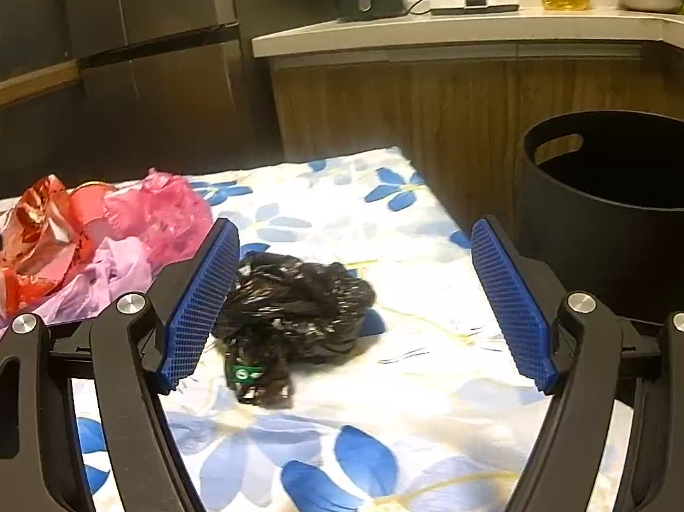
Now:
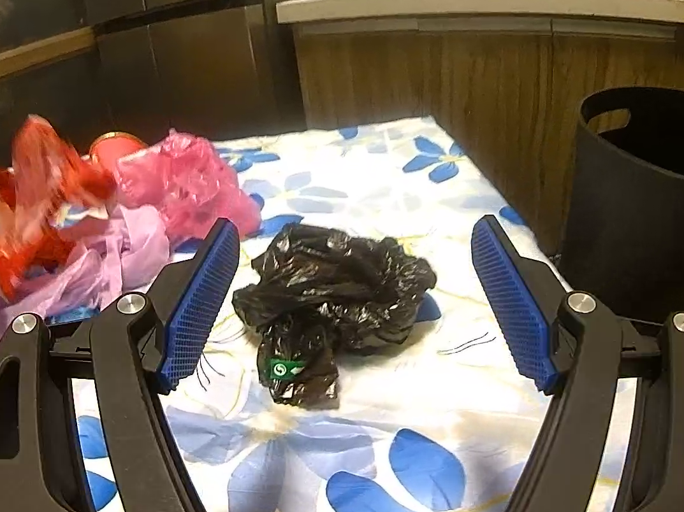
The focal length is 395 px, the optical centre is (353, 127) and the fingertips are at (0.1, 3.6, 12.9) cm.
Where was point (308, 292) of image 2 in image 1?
[263, 309]
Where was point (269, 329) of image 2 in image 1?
[233, 340]
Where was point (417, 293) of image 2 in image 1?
[357, 310]
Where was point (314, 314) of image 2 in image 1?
[269, 328]
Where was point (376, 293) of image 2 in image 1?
[323, 310]
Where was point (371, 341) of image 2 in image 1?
[318, 350]
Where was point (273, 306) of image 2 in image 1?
[234, 321]
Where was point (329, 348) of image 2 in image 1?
[283, 357]
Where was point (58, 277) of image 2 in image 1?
[52, 298]
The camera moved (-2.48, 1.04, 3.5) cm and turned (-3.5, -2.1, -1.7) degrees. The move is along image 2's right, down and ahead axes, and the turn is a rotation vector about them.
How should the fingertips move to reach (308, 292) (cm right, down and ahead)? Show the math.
Same point in image 1: (263, 309)
Lens distortion: too large to triangulate
Estimated depth: about 17.9 cm
Right of the camera: about -2.2 cm
Down from the camera: about 8.0 cm
From the fingertips = (right, down, depth) - fingertips = (-2.2, 8.0, 17.9) - (0.1, 3.6, 12.9) = (-2.3, 4.4, 5.0) cm
Between the fingers? no
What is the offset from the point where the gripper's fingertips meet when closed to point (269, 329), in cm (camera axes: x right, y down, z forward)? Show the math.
Same point in image 1: (233, 340)
Lens distortion: too large to triangulate
Estimated depth: about 17.7 cm
Right of the camera: about -4.2 cm
Down from the camera: about 10.2 cm
From the fingertips = (right, down, depth) - fingertips = (-4.2, 10.2, 17.7) - (0.1, 3.6, 12.9) = (-4.3, 6.6, 4.8) cm
Between the fingers? no
